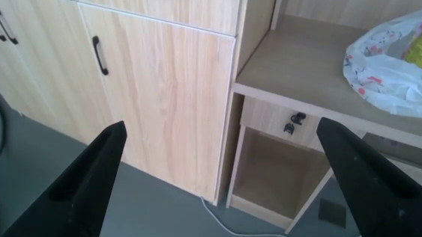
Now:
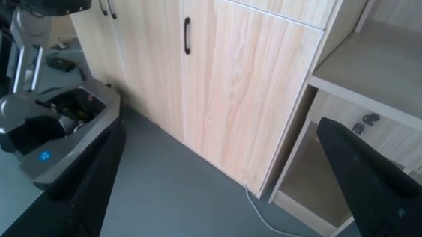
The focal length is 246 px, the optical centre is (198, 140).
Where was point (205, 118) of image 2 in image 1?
[142, 137]
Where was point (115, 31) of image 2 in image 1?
[20, 57]
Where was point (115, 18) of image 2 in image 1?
[15, 43]
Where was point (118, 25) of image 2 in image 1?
[22, 50]
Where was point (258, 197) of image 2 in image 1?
[215, 204]
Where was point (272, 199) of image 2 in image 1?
[229, 204]
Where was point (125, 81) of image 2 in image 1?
[49, 110]
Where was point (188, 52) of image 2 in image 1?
[106, 73]
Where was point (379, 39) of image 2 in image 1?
[294, 34]
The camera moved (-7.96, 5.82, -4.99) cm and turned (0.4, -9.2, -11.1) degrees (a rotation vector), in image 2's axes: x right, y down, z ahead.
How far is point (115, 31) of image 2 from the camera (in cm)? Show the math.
Same point in image 1: (20, 57)
Lens distortion: small
With the camera's turn undone = (20, 57) rotated by (-0.4, 9.2, 11.1) degrees = (91, 40)
Disparity in x = 91 - 115 = -24 px
Pixels from centre = 91 - 198 = -107 px
Depth = (focal length * move right - pixels from centre * move ahead) / disparity = (246 * (-7.96) - (-107) * (-4.99)) / (-24) = (-1958.16 - 533.93) / (-24) = -2492.09 / (-24) = 103.8 cm
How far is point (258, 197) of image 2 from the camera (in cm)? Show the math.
Same point in image 1: (215, 204)
Lens distortion: small
With the camera's turn undone = (215, 204) rotated by (-0.4, 9.2, 11.1) degrees = (242, 213)
Disparity in x = 242 - 258 = -16 px
Pixels from centre = 242 - 198 = 44 px
Depth = (focal length * move right - pixels from centre * move ahead) / disparity = (246 * (-7.96) - 44 * (-4.99)) / (-16) = (-1958.16 - (-219.56)) / (-16) = -1738.6 / (-16) = 108.7 cm
